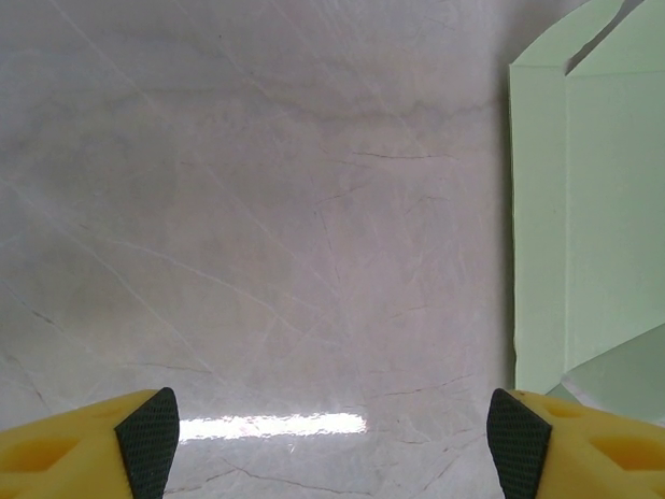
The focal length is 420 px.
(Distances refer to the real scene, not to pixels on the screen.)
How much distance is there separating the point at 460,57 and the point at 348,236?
0.251 feet

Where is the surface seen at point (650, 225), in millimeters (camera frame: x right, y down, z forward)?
(168, -13, 222)

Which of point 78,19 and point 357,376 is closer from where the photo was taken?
point 78,19

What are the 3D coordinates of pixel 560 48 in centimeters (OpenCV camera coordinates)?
(9.2, -8.1, 17.1)

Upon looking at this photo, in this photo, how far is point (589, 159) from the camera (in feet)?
0.629

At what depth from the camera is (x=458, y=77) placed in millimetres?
152

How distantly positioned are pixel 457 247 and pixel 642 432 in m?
0.101

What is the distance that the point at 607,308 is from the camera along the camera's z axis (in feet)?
0.711

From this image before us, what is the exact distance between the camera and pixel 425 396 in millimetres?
170

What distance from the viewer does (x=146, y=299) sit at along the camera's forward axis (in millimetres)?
117

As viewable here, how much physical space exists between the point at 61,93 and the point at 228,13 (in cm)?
4.8

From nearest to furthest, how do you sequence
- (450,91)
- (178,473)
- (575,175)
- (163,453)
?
(163,453) → (178,473) → (450,91) → (575,175)

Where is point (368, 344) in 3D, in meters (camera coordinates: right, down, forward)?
(0.013, 0.035, 0.153)

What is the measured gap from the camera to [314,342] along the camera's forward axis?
0.143 meters

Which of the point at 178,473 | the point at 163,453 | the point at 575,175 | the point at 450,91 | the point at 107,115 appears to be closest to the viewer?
the point at 163,453

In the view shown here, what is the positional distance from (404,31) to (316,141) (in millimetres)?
48

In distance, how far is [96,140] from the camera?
0.347 ft

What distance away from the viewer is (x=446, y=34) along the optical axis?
0.482 feet

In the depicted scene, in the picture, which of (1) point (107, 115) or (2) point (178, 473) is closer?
(1) point (107, 115)

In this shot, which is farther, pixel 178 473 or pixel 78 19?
pixel 178 473

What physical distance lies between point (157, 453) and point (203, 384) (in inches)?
1.83

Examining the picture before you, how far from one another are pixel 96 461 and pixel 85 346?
60 mm

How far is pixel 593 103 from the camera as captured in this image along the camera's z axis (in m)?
0.187
